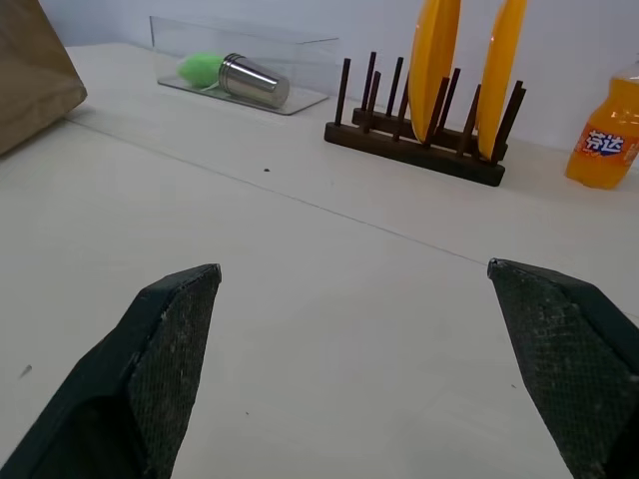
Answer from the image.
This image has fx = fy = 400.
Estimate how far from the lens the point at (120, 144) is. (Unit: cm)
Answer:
About 38cm from the camera.
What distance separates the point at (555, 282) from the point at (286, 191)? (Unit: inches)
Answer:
I'd say 11in.
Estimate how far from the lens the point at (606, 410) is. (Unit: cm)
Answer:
Its depth is about 6cm.
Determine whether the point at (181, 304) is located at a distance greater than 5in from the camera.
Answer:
no
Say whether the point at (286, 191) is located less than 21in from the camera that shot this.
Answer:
yes
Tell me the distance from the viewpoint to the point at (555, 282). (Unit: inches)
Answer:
Approximately 3in.
